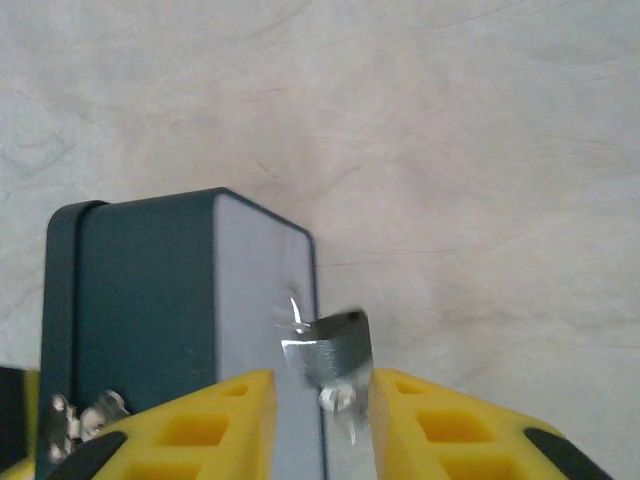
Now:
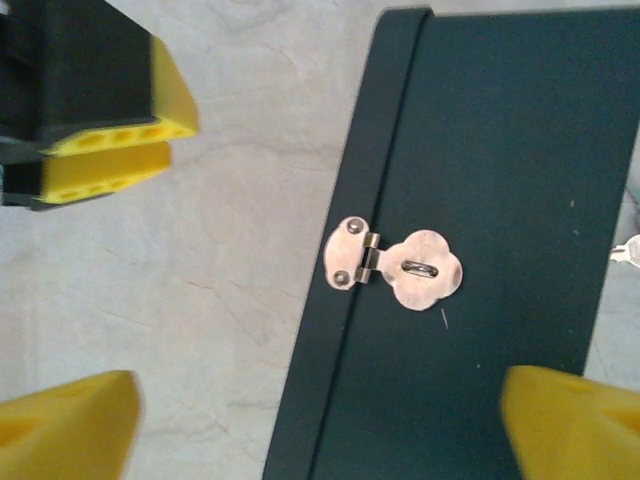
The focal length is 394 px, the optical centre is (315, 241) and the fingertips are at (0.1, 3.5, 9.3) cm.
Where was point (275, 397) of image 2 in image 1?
out of view
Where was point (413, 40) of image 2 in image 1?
[73, 237]
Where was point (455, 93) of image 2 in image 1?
[111, 286]
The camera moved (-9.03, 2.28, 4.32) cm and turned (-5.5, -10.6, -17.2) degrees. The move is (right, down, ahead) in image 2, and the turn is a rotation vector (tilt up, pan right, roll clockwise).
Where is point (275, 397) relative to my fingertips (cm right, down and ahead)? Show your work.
In image 1: out of view, so can't triangulate
Depth by eye ≈ 26.7 cm
Right of the camera = (x − centre x) × depth / focal length = (275 − 315) × 26.7 / 394 = -2.7 cm
Down from the camera = (y − centre y) × depth / focal length = (397 − 241) × 26.7 / 394 = 10.6 cm
From the fingertips = (right, down, depth) − fingertips = (-2.7, 10.6, 26.7) − (0.1, 3.5, 9.3) = (-2.8, 7.1, 17.4) cm
Between the fingers? no
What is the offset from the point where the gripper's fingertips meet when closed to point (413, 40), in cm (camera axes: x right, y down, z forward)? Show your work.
In image 1: (73, 237)
Lens distortion: small
Corrected for the turn = (73, 237) rotated by (5.5, 10.6, 17.2) degrees = (177, 145)
Parallax in x = 177 − 413 = -236 px
Pixels from centre = 177 − 315 = -138 px
Depth = (focal length × move right − pixels from centre × move ahead) / parallax = (394 × (-9.03) − (-138) × 4.32) / (-236) = (-3557.82 − (-596.16)) / (-236) = -2961.66 / (-236) = 12.5 cm
Right of the camera = (x − centre x) × depth / focal length = (413 − 315) × 12.5 / 394 = 3.1 cm
Down from the camera = (y − centre y) × depth / focal length = (40 − 241) × 12.5 / 394 = -6.4 cm
From the fingertips = (right, down, depth) − fingertips = (3.1, -6.4, 12.5) − (0.1, 3.5, 9.3) = (3.0, -9.9, 3.2) cm
Between the fingers? no
